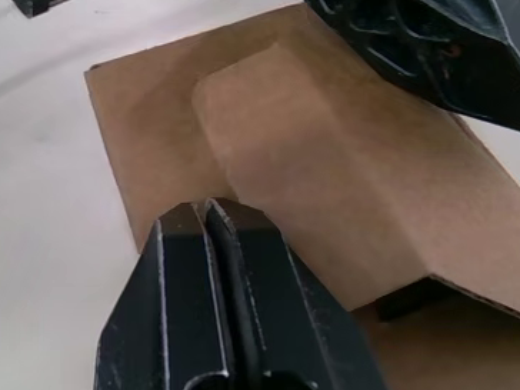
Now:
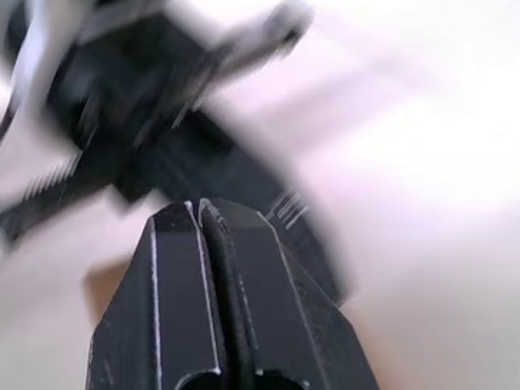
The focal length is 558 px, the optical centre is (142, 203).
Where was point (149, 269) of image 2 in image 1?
on the gripper
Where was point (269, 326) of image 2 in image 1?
on the gripper
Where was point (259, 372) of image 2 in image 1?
on the gripper
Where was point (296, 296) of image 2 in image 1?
on the gripper
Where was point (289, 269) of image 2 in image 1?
on the gripper
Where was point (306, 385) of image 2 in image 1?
on the gripper
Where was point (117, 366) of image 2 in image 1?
on the gripper
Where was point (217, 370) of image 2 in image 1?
on the gripper
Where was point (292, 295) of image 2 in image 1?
on the gripper
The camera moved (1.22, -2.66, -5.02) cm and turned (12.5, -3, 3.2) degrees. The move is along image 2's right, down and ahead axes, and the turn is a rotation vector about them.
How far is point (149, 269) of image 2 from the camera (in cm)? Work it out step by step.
In image 1: it moves with the camera, so can't triangulate
Estimated depth ≈ 7.2 cm
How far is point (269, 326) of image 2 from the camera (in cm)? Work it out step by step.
In image 1: it moves with the camera, so can't triangulate
Estimated depth ≈ 6.3 cm
